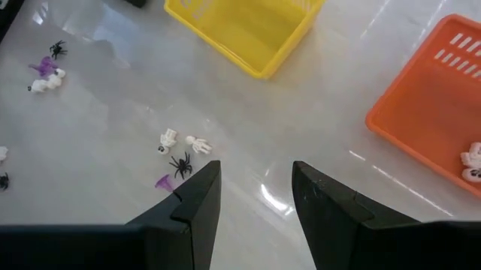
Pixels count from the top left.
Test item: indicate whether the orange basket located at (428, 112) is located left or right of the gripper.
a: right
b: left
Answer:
a
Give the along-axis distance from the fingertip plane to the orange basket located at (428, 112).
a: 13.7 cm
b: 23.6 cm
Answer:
a
